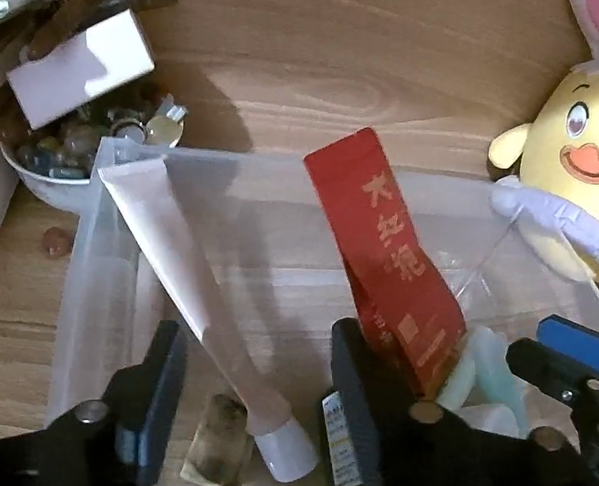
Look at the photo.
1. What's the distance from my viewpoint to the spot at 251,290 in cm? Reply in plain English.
The spot at 251,290 appears at a camera distance of 23.6 cm.
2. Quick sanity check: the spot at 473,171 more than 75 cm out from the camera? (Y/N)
N.
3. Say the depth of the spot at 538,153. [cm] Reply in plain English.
In camera coordinates, the spot at 538,153 has a depth of 31.1 cm.
